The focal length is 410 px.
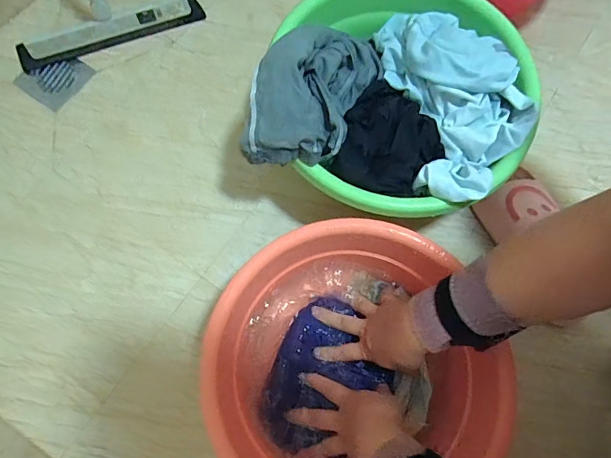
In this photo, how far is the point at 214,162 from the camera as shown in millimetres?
650

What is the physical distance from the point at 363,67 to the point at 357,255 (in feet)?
0.831

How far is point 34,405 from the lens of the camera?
0.541 meters

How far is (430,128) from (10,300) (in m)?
0.629

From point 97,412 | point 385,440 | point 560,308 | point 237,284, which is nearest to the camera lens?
point 560,308

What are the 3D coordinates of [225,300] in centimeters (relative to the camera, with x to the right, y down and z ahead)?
(-9.4, 8.3, 47.8)

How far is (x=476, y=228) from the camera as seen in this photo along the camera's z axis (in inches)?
25.12

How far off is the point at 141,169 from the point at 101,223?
0.343ft

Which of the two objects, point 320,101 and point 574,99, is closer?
point 320,101

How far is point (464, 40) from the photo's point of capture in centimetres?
53.2

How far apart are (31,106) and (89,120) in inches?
3.91

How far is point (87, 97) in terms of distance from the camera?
0.677 metres

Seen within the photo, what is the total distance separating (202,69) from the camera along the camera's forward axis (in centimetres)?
69.2

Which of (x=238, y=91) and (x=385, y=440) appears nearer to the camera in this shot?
(x=385, y=440)

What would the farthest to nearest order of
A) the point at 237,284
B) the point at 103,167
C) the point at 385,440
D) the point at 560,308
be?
the point at 103,167, the point at 237,284, the point at 385,440, the point at 560,308

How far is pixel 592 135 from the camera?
676mm

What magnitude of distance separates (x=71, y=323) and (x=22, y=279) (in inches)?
3.98

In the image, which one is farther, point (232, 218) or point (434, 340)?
point (232, 218)

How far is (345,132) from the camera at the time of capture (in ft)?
1.684

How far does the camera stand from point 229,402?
1.499ft

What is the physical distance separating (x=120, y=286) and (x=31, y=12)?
1.685 ft

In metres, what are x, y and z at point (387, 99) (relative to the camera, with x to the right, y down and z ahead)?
(0.107, -0.171, 0.539)

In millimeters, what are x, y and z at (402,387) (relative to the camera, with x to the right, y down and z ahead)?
(127, 209, 538)
